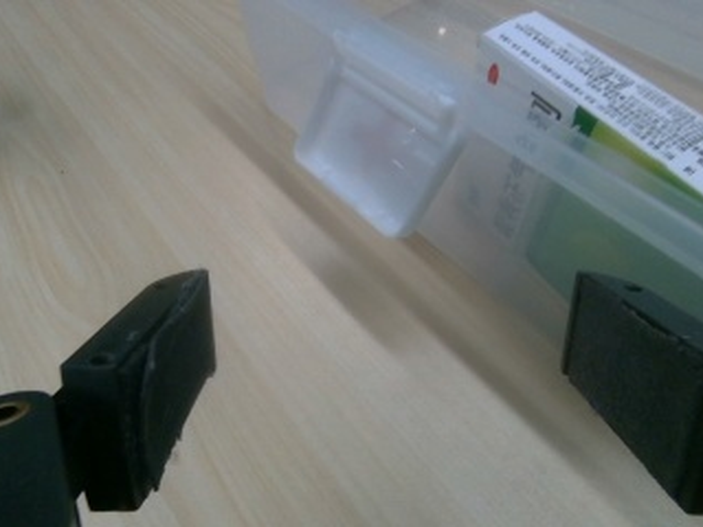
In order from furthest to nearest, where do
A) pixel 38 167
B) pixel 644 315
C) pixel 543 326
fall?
pixel 38 167 → pixel 543 326 → pixel 644 315

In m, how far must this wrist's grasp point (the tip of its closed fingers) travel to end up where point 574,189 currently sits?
0.074

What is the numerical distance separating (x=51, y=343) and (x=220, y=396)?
0.307ft

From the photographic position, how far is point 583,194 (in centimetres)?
14.3

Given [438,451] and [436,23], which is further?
[436,23]

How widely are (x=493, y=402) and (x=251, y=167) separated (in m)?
0.188

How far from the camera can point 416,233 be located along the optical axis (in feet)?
0.831

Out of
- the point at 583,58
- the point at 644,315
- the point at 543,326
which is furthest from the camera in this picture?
the point at 543,326

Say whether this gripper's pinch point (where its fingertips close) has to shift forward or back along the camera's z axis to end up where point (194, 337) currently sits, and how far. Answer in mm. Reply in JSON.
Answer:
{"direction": "back", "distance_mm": 26}

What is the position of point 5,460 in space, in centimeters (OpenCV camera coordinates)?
(-3.9, 2.2, 5.3)

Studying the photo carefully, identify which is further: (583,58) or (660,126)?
(583,58)

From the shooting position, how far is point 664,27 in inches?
13.29

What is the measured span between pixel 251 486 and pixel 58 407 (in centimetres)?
14.4

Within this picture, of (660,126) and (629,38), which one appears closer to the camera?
(660,126)

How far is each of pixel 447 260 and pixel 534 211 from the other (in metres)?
0.069

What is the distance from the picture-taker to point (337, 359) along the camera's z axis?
218 millimetres

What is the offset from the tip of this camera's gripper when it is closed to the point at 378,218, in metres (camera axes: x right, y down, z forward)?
(0.004, -0.024, 0.076)

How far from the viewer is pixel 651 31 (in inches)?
13.21

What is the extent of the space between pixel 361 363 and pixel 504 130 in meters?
0.117

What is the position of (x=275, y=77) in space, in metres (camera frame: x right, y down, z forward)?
(-0.044, -0.108, 0.277)

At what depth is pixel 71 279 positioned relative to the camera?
9.87 inches

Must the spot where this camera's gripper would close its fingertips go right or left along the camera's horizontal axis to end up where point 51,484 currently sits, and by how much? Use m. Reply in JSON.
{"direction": "left", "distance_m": 0.039}

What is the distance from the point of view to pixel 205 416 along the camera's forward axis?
207 mm

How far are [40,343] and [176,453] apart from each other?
95mm

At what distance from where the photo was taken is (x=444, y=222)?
0.751ft

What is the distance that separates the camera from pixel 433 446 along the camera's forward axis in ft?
0.639

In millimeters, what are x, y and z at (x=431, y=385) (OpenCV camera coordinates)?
(35, 53, 209)
